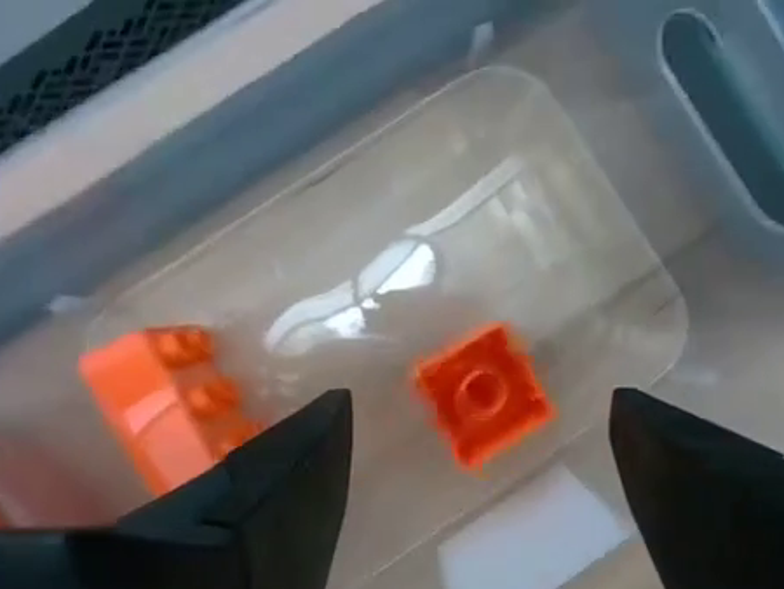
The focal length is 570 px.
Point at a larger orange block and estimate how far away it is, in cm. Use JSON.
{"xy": [166, 405], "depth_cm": 14.7}
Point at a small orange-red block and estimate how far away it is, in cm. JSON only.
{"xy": [479, 392], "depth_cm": 16.0}
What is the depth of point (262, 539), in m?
0.064
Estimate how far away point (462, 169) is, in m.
0.188
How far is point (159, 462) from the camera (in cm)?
14.7
